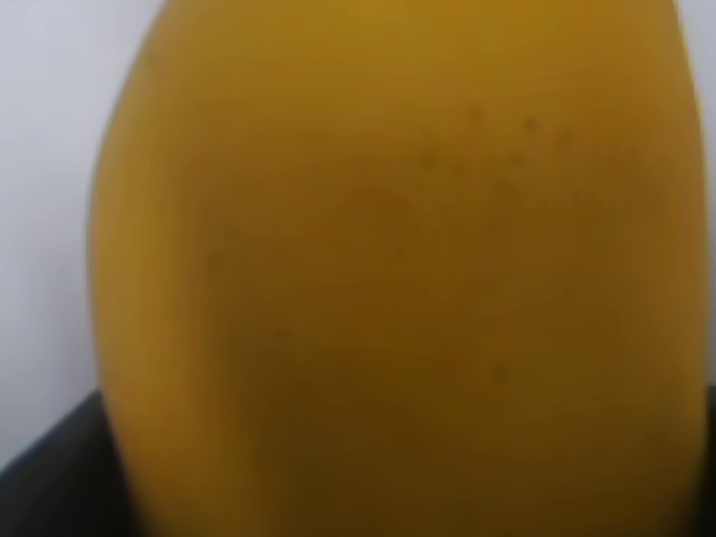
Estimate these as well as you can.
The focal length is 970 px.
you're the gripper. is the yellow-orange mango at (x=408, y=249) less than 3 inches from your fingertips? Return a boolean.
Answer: True
